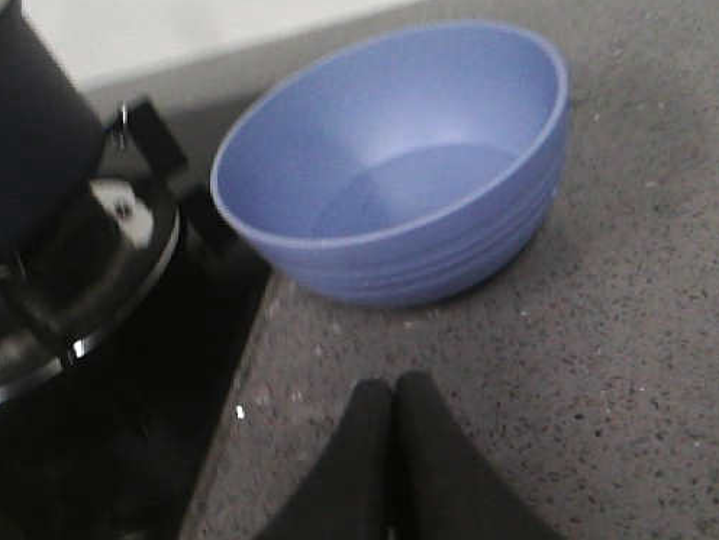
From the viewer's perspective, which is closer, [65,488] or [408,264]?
[408,264]

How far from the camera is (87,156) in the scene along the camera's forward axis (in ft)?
1.126

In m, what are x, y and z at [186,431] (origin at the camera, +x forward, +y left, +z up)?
(0.294, 0.069, -0.065)

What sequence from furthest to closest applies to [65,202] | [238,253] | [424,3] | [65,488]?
[424,3] > [238,253] > [65,202] > [65,488]

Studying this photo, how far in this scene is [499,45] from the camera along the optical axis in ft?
0.979

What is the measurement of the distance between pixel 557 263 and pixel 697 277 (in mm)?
54

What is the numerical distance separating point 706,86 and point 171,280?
0.933ft

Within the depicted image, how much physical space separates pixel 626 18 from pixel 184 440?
1.099 feet

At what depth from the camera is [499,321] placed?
0.280 metres

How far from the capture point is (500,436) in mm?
245

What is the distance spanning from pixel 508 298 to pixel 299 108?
0.438ft

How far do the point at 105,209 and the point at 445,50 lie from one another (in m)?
0.210

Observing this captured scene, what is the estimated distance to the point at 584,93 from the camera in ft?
1.210

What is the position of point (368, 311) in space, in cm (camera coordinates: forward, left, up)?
(31.0, -0.4, -1.8)

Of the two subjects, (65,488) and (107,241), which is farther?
(107,241)

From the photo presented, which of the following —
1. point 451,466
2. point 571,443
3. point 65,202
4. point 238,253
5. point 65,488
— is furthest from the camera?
point 238,253

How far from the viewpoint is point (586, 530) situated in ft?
0.701

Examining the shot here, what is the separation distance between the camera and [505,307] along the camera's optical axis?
0.284 m

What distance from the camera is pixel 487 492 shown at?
79 mm

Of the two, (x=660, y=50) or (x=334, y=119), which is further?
(x=660, y=50)

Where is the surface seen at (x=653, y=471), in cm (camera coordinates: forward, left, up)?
(21.8, -9.0, -6.2)

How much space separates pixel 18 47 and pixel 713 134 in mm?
307

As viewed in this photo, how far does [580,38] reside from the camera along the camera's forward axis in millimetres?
410
